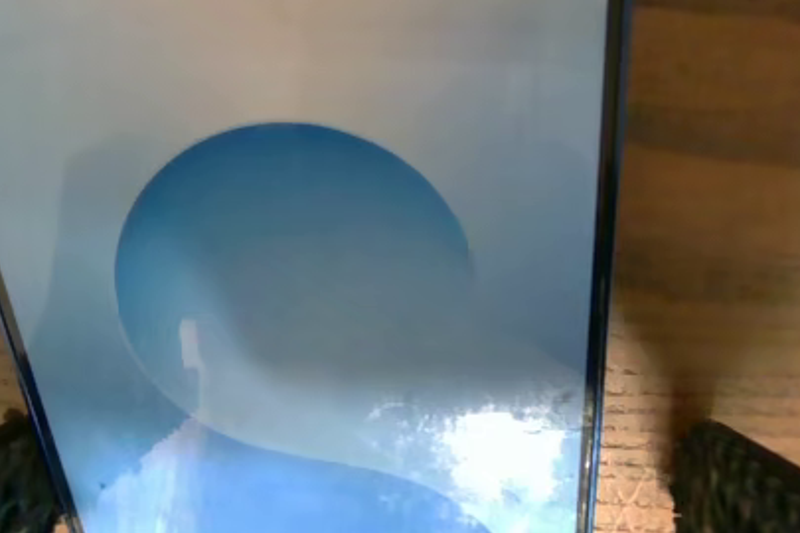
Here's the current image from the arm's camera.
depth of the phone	2.7 inches
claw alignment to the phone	Left 0.4 inches, up 2.3 inches
